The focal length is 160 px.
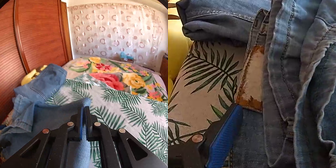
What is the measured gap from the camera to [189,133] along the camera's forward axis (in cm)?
14.3

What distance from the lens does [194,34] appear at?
0.581 feet

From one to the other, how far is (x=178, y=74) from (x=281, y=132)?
0.152 metres

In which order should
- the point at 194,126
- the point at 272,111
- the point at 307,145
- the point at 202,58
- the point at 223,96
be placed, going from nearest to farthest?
the point at 307,145, the point at 272,111, the point at 194,126, the point at 223,96, the point at 202,58

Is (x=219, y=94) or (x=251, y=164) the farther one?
(x=219, y=94)

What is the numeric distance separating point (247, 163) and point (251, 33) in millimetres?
128

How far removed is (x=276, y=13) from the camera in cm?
13.4

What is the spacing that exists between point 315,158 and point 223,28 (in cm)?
15.7

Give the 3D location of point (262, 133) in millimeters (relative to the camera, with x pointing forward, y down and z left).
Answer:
(110, 35, -6)

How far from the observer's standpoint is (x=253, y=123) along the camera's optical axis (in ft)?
0.384

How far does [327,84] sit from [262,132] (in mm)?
56

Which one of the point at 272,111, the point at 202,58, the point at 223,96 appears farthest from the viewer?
the point at 202,58

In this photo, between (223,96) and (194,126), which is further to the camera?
(223,96)

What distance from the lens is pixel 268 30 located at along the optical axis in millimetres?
137

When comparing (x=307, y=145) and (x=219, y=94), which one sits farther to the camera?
(x=219, y=94)

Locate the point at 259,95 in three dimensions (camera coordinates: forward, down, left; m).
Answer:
(0.129, 0.009, -0.006)

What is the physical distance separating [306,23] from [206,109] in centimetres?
12.7

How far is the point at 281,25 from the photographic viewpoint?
0.426 feet

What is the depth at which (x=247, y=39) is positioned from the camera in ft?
0.583

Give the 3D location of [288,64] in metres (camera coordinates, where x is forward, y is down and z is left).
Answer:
(0.131, -0.017, -0.030)

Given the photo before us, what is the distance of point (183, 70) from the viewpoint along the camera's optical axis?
197 mm

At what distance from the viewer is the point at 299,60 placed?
0.130 metres

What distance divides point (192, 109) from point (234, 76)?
0.062 m
